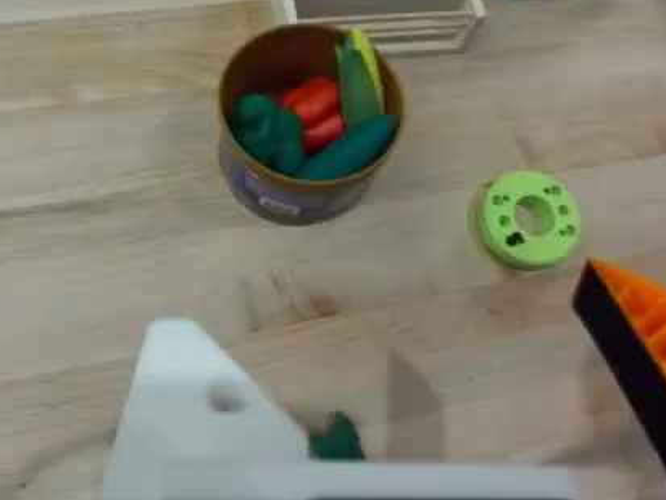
[request] how far is the surface at x=486, y=152 from the surface at x=370, y=378 in real life
Tell me briefly.
[reply] Just about 24.1 centimeters.
[request] What depth does the camera see the surface at x=395, y=325 at? Tell me briefly.
[reply] Maybe 48.4 centimeters.
[request] Let me know the depth of the yellow-rimmed bucket seen at x=310, y=121. Tell me briefly.
[reply] 46.9 centimeters or so.
